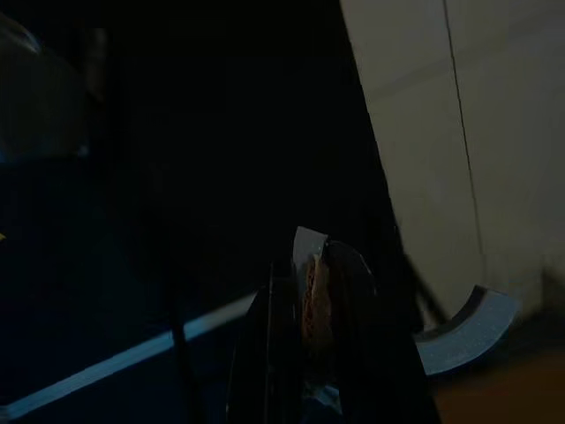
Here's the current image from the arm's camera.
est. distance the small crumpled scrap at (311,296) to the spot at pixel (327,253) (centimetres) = 1.4
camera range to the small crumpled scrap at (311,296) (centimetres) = 9.0
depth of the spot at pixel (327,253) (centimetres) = 9.9
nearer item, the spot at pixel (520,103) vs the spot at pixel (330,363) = spot at pixel (330,363)
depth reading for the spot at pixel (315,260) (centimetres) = 10.1
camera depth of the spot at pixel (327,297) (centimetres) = 8.9
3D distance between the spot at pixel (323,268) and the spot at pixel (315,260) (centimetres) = 0.5
